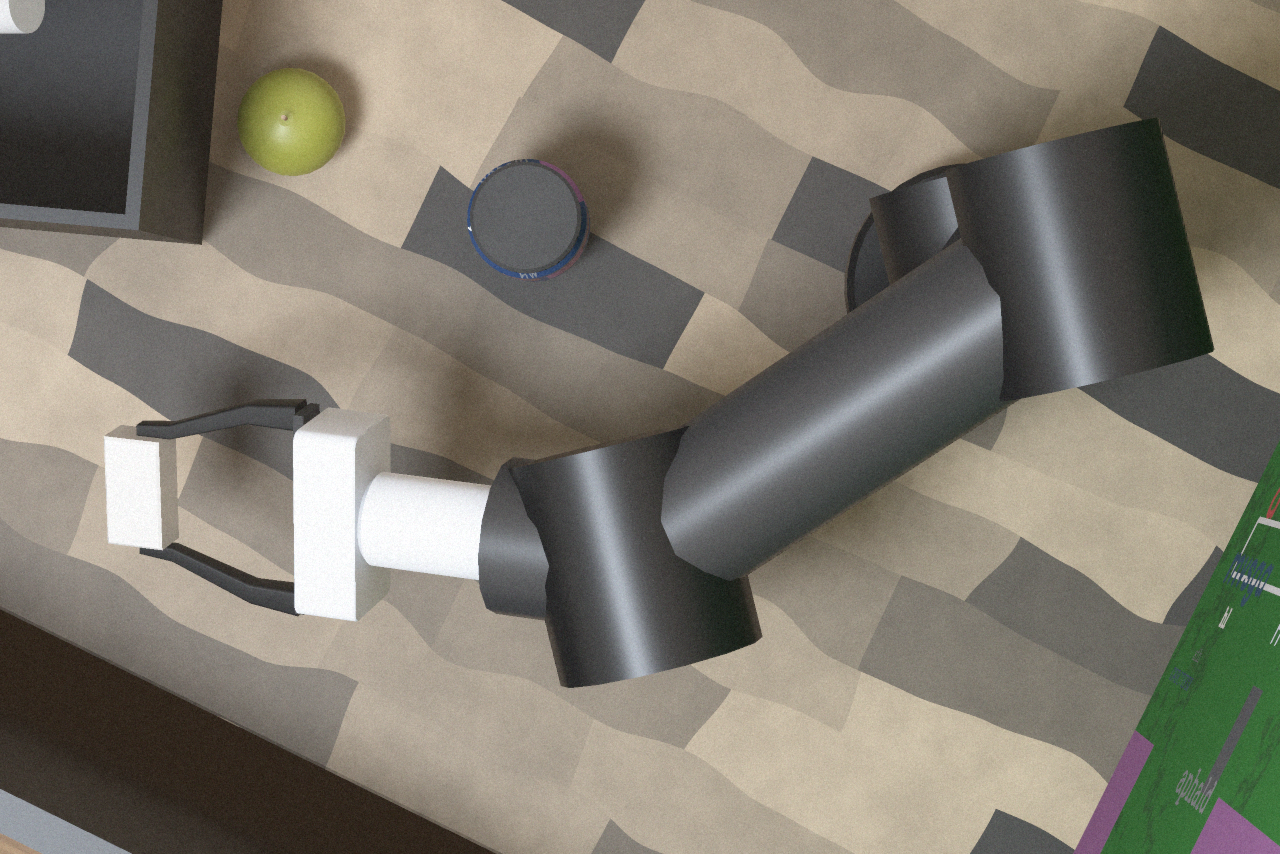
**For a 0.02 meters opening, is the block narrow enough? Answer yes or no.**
no

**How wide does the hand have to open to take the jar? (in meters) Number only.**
0.07

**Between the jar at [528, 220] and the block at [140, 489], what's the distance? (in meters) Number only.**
0.25

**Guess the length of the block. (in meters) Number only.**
0.06

